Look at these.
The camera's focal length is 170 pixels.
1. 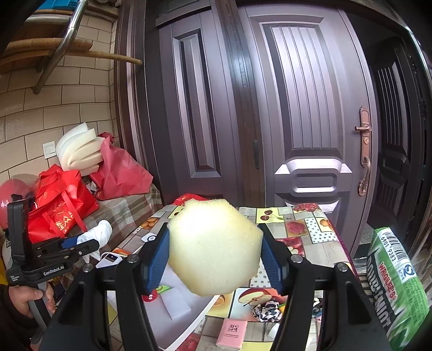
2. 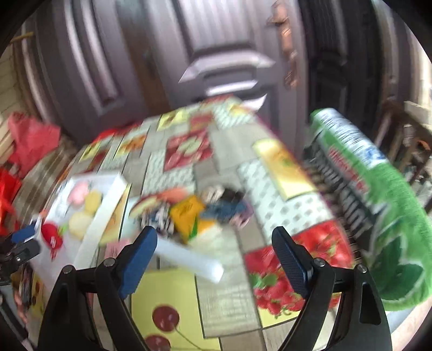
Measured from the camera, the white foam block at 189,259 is 16 cm away.
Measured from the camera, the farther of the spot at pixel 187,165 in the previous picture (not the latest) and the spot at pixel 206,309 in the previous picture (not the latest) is the spot at pixel 187,165 in the previous picture (not the latest).
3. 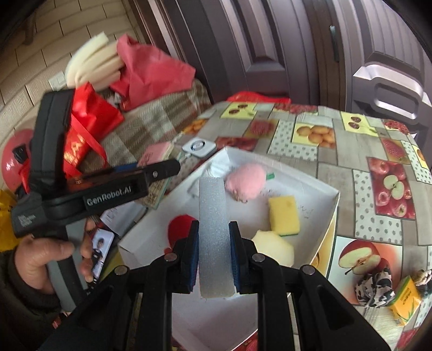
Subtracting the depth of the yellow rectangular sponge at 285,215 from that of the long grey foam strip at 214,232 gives -12 cm.
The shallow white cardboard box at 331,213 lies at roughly 20 cm from the camera.
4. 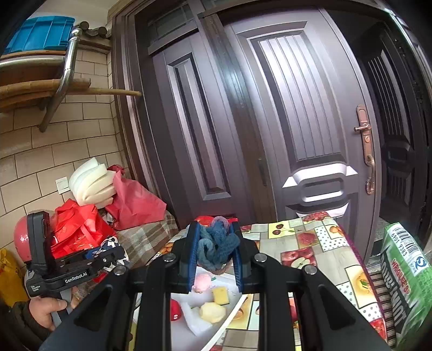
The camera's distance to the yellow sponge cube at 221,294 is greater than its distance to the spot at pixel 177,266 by 33 cm.
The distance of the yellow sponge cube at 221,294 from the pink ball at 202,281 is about 8 cm.
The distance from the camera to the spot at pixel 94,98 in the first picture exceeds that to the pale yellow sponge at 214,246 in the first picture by 71 cm.
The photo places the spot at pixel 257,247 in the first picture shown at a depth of 10 cm.
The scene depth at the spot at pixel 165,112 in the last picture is 108 cm.
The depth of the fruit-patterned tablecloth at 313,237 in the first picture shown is 49 cm.
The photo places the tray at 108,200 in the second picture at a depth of 29 cm.
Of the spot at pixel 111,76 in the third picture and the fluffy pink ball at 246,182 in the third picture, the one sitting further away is the spot at pixel 111,76 in the third picture.
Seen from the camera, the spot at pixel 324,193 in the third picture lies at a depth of 22 cm.
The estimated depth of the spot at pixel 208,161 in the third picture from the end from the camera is 35 cm.
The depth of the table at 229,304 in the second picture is 16 cm.
